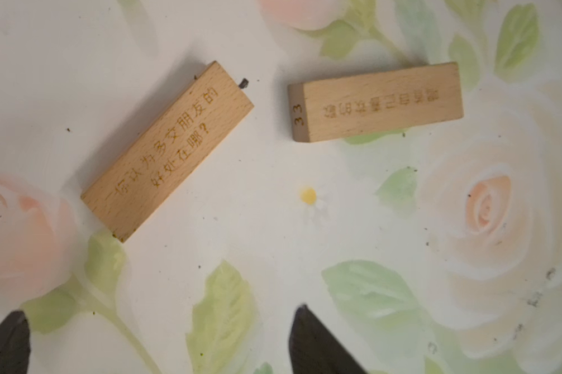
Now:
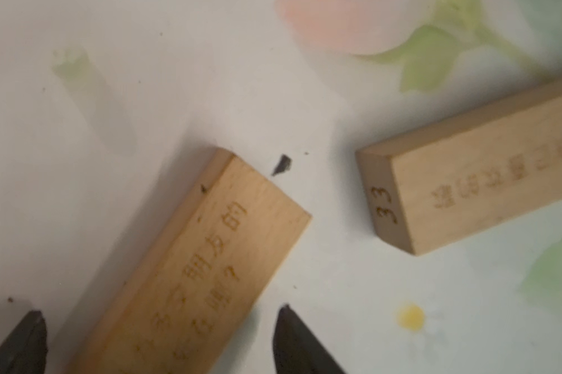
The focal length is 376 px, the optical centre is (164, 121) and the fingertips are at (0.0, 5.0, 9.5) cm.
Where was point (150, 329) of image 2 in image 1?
[153, 149]
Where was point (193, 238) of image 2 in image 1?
[185, 102]
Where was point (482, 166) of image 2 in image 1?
[355, 99]
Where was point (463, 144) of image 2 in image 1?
[346, 84]
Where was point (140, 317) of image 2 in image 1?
[149, 141]
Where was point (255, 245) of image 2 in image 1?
[219, 114]
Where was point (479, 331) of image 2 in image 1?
[348, 214]
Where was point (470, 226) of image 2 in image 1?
[343, 131]
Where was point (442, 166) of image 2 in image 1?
[332, 93]
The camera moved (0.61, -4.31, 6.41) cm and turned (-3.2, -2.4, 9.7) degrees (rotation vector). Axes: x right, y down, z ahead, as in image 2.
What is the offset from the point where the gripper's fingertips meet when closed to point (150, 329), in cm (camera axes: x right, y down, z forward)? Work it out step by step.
In image 1: (153, 149)
Lens distortion: small
Corrected for the turn = (153, 149) rotated by (3.2, 2.4, -9.7) degrees = (172, 128)
Shift in y = 128 - 329 = -201 px
Pixels from centre = 128 - 121 = 7 px
Depth = (focal length * move down - pixels from centre * move ahead) / shift = (376 * (-4.31) - 7 * 6.41) / (-201) = (-1620.56 - 44.87) / (-201) = -1665.43 / (-201) = 8.3 cm
Right of the camera ≈ -0.3 cm
Down from the camera ≈ 4.3 cm
From the fingertips = (right, down, depth) - fingertips = (-0.3, 4.3, 8.3) - (0.0, 5.0, 9.5) = (-0.3, -0.7, -1.2) cm
Between the fingers? maybe
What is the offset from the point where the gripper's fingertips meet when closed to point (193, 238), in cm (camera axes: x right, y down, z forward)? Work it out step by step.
In image 1: (185, 102)
Lens distortion: small
Corrected for the turn = (185, 102) rotated by (3.2, 2.4, -9.7) degrees = (196, 76)
Shift in y = 76 - 238 = -162 px
Pixels from centre = 76 - 121 = -45 px
Depth = (focal length * move down - pixels from centre * move ahead) / shift = (376 * (-4.31) - (-45) * 6.41) / (-162) = (-1620.56 - (-288.45)) / (-162) = -1332.11 / (-162) = 8.2 cm
Right of the camera ≈ 0.6 cm
Down from the camera ≈ 2.4 cm
From the fingertips = (right, down, depth) - fingertips = (0.6, 2.4, 8.2) - (0.0, 5.0, 9.5) = (0.6, -2.6, -1.3) cm
Between the fingers? no
